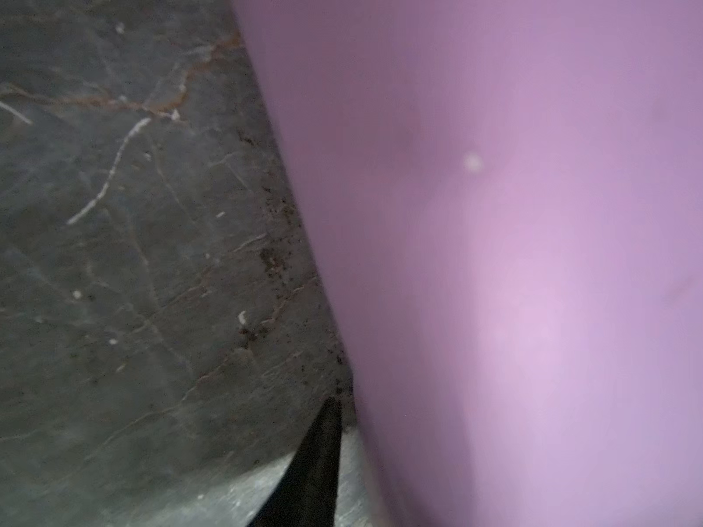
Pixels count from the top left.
I'm wondering how far point 66,136 is from point 87,84. Give it in mm. Leave out the unit. -> 13
Tell me if point 264,87 is beyond 40 mm from the camera. -> Yes.
If I drew a straight line from point 61,470 to point 264,87, how long would it be, in mm? Leave out the unit. -> 116
For this image, determine the depth of point 87,84. Give it in mm. Leave out the unit. -> 79
